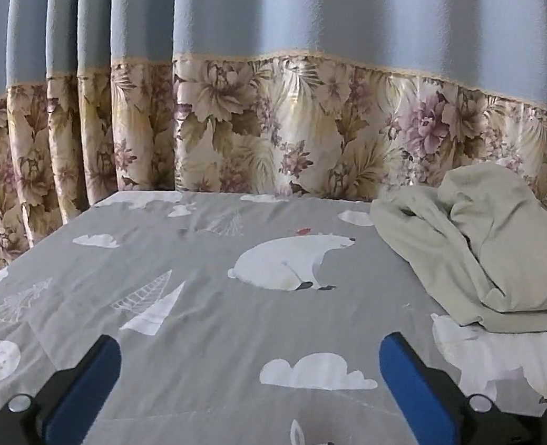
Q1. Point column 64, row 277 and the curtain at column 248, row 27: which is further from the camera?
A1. the curtain at column 248, row 27

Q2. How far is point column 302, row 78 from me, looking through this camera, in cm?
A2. roughly 48.8 centimeters

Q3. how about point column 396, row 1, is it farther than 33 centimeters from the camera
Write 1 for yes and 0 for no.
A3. 1

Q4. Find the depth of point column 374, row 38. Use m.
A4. roughly 0.521 meters

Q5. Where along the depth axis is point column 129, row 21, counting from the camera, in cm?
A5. roughly 46.4 centimeters

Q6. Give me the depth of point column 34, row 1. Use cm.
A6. roughly 42.2 centimeters

